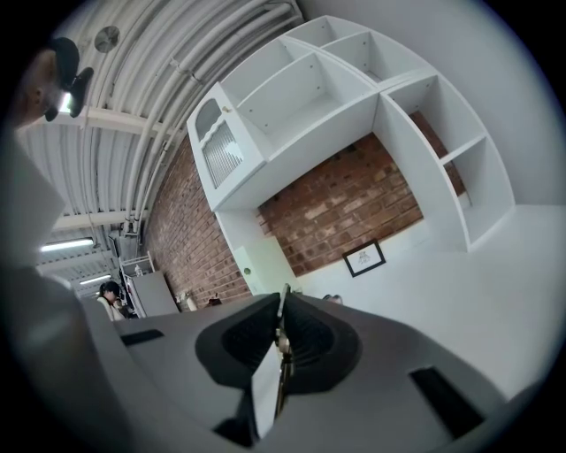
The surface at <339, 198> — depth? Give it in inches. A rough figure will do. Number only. 24
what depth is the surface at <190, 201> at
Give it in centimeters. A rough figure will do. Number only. 110
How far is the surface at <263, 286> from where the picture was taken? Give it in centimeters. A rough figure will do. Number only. 43
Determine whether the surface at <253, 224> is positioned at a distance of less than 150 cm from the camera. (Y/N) Y
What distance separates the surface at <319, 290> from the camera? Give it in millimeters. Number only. 597
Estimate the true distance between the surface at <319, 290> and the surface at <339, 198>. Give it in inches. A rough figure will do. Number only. 18
